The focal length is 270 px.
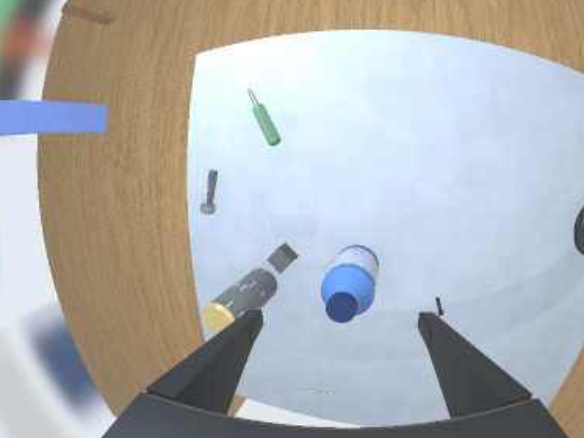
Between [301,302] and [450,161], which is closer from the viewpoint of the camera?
[450,161]

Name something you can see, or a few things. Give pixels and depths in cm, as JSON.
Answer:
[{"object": "bolt", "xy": [210, 194], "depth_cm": 41.5}, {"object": "screwdriver", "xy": [265, 121], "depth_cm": 35.7}, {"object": "cube", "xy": [282, 257], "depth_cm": 37.3}, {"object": "can", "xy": [240, 299], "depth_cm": 32.6}, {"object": "bottle", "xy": [349, 283], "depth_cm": 26.2}]

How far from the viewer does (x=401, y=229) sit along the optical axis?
33.4 cm

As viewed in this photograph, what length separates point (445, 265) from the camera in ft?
1.045

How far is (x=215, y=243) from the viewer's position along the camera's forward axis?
44.9cm

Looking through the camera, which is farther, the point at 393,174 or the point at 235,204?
the point at 235,204

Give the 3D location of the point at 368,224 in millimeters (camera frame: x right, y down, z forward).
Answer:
(104, 7, 349)

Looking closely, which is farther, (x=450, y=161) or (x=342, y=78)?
(x=342, y=78)

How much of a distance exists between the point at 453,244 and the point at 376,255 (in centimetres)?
11.0

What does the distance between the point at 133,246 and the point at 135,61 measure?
142.2cm

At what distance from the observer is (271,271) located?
1.371 ft

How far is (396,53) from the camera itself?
29.2cm

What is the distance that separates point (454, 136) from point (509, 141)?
3.23 inches

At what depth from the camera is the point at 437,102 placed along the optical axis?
0.286 meters

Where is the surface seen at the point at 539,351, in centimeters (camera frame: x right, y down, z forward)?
(41.9, 23.1, 27.0)

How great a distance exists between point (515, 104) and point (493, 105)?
1.44 inches

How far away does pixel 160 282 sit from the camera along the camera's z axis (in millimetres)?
1790

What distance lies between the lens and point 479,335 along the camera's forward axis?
31.1cm
